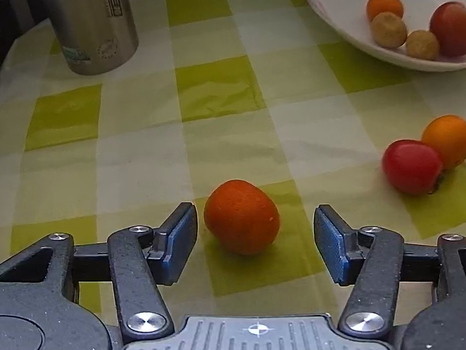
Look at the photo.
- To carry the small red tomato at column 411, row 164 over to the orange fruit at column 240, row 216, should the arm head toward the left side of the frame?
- yes
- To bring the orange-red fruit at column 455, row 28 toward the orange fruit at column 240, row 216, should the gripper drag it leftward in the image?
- yes
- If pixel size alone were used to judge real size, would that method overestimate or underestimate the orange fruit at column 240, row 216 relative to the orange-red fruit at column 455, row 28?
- overestimate
